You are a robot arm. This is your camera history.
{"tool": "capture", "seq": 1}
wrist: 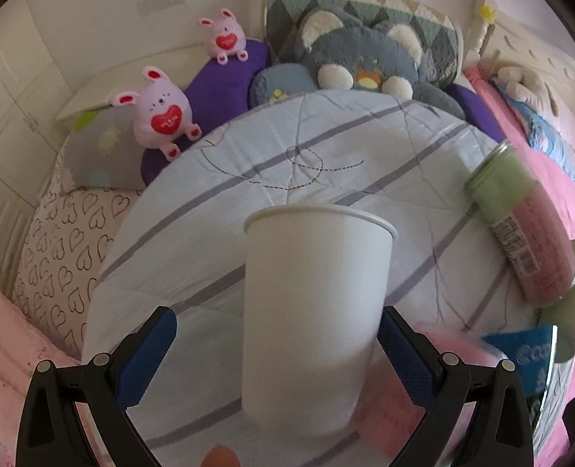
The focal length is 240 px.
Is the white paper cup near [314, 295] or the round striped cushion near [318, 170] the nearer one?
Should be the white paper cup.
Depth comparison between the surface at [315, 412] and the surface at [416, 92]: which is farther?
My answer is the surface at [416, 92].
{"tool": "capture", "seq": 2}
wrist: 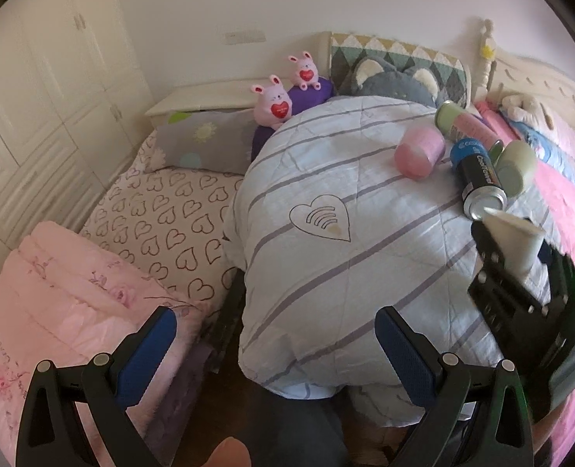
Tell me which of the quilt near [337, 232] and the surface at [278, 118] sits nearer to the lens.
Pretty sure it's the quilt near [337, 232].
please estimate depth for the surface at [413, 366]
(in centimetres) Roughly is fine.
The surface at [413, 366] sits about 7 cm away.
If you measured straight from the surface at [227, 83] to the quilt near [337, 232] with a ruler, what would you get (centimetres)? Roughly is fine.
That's roughly 151 cm.
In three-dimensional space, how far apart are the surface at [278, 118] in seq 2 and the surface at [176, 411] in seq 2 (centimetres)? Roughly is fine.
roughly 86 cm
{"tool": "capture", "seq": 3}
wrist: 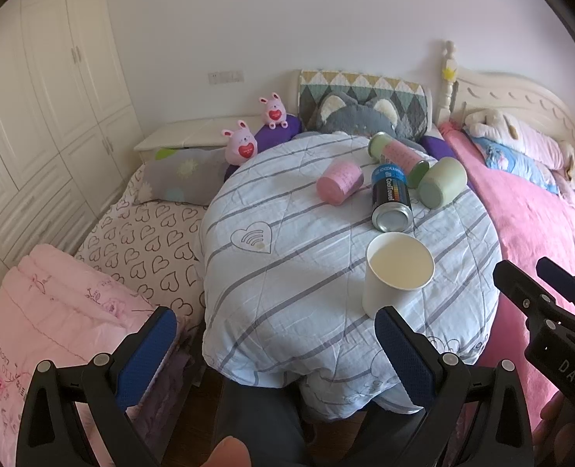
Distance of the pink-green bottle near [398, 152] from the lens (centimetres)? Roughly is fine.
I'd estimate 42 cm.
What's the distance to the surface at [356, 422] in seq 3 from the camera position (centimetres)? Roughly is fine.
67 cm from the camera.
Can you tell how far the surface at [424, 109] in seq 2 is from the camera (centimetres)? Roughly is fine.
Its depth is about 42 cm.
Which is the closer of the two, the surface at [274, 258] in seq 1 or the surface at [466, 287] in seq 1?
The surface at [274, 258] in seq 1 is closer.
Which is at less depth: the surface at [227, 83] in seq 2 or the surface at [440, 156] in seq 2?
Should be the surface at [440, 156] in seq 2.
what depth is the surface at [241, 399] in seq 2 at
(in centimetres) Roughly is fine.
I'd estimate 72 cm.
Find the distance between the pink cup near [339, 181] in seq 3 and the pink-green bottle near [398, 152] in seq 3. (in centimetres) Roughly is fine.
It comes to 17 cm.
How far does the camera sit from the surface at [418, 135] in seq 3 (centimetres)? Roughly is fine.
Somewhere near 99 cm.
